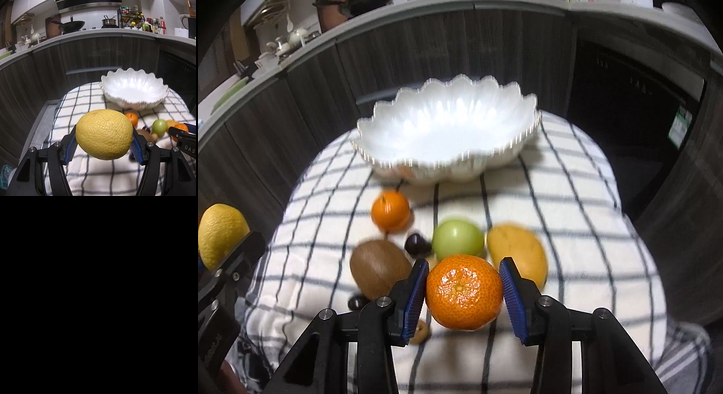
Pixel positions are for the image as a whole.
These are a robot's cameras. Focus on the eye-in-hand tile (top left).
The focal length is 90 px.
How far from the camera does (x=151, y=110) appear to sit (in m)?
0.301

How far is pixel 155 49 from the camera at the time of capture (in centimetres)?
74.2

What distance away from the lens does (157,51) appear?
74.7 centimetres

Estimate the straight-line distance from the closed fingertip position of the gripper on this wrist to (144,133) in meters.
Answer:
0.123

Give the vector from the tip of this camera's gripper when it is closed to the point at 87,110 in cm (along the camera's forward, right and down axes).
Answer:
(21.0, -4.6, 0.5)

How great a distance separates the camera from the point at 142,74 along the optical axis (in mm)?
434

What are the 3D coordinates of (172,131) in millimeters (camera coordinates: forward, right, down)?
(136, 151, 66)

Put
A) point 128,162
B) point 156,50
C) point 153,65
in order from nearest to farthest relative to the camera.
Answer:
1. point 128,162
2. point 156,50
3. point 153,65

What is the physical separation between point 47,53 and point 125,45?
78.5 centimetres

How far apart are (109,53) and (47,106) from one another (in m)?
1.030

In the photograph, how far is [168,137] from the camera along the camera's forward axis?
200 millimetres

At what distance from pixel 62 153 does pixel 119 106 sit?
0.298 m

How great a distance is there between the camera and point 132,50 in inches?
30.88

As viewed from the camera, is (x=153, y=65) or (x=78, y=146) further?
(x=153, y=65)

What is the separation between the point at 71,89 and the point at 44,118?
503mm

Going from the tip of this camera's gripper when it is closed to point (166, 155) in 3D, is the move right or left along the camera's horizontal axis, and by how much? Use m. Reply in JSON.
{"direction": "right", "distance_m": 0.050}

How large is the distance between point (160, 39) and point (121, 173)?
106.6 centimetres

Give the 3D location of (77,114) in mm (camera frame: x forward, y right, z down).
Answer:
(324, -72, 59)

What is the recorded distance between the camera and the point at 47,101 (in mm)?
1151

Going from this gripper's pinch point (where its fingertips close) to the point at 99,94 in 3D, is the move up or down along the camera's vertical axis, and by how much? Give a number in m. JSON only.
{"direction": "up", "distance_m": 0.057}

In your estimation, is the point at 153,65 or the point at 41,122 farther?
the point at 41,122

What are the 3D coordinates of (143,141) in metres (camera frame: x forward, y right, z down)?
(0.071, 0.041, 0.040)

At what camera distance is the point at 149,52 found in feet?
2.523

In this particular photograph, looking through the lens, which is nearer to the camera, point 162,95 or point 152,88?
point 162,95

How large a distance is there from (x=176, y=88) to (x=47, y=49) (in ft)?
4.141

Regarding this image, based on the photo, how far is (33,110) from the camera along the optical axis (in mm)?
851

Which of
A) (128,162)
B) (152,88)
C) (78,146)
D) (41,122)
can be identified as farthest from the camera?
(41,122)
